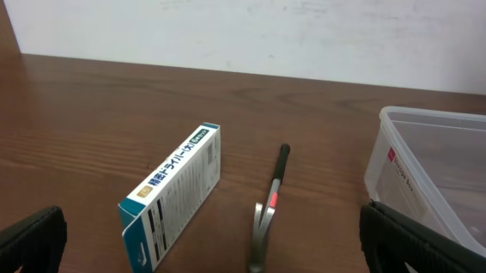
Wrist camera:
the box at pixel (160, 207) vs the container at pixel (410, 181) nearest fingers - The box
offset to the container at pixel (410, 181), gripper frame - Right: 0.156 m, down: 0.074 m and forward: 0.111 m
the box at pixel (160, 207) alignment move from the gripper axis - Left: 0.049 m and down: 0.092 m
